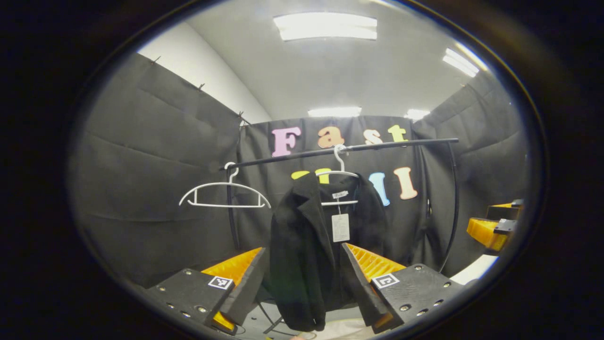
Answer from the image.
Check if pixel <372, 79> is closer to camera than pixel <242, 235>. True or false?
false
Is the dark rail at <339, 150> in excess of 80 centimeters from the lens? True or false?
false
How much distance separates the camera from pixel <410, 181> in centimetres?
102
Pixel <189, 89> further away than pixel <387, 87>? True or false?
false
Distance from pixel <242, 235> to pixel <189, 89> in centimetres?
155
